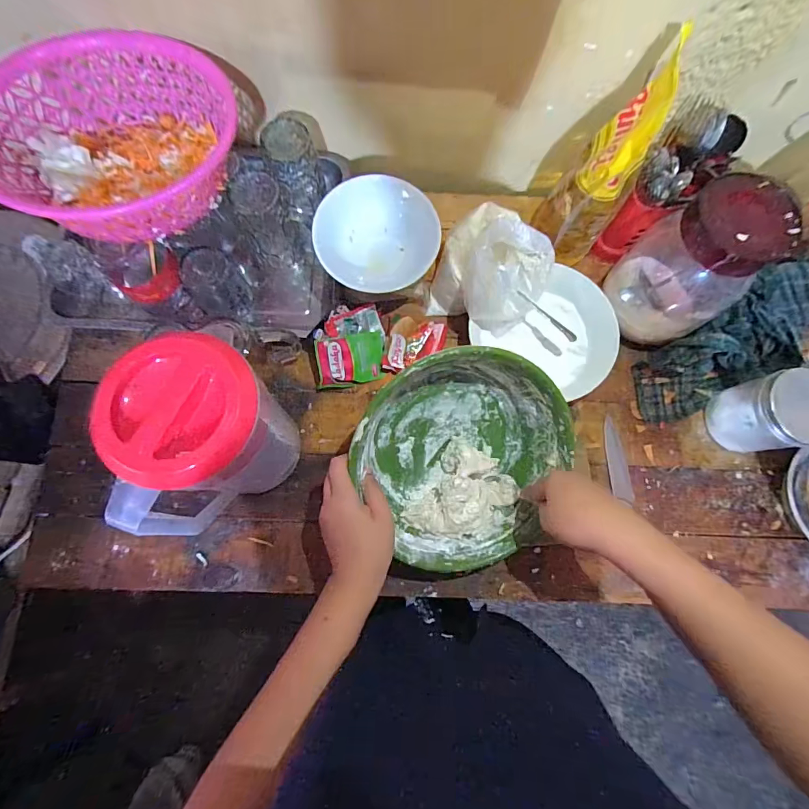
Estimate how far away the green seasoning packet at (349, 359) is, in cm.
56.7
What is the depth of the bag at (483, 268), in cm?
55.8
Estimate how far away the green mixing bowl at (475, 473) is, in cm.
48.0
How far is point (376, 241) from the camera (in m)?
0.520
